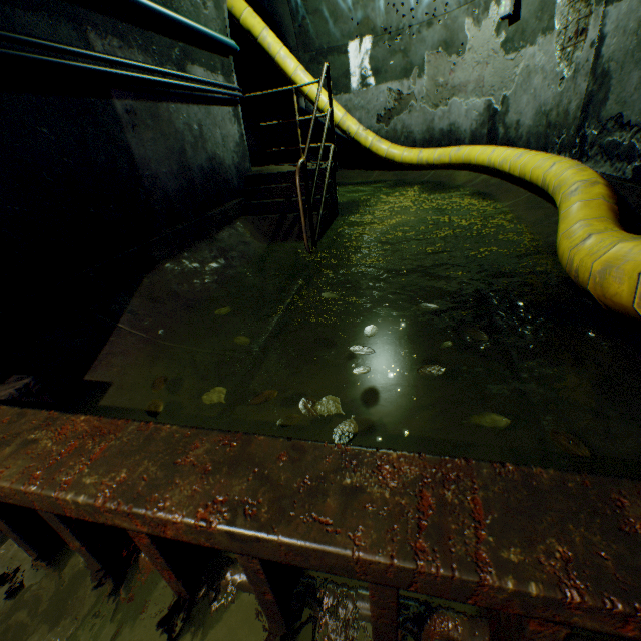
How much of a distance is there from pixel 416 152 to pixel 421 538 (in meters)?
8.69

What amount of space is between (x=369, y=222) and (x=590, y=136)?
3014mm

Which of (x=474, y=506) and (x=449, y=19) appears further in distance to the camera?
(x=449, y=19)

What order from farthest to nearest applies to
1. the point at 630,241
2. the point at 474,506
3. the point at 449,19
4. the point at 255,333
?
the point at 449,19 > the point at 255,333 > the point at 630,241 > the point at 474,506

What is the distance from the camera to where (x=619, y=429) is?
143cm

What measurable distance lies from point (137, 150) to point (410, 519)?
3.68 metres

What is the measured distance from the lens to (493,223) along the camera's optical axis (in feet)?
13.9

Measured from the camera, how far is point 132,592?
1.12 m

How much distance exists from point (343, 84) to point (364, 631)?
1011cm

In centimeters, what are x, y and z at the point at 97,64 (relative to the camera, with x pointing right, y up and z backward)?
(-182, 209, -262)

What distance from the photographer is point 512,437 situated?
5.30ft

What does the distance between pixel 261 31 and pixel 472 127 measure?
505 centimetres

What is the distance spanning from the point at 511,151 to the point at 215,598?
21.6 feet

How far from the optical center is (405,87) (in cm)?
764

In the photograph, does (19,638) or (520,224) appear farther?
(520,224)

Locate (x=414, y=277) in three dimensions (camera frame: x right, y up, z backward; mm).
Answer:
(998, 453, -3414)

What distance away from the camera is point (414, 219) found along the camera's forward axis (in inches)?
216

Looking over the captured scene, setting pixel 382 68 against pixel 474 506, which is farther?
pixel 382 68

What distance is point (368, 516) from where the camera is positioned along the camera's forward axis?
65cm

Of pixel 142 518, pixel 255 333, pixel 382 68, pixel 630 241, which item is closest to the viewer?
pixel 142 518

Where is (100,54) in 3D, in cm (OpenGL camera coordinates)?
(-173, 209, -252)

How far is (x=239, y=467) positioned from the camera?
777 millimetres

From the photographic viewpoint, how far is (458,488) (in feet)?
2.22
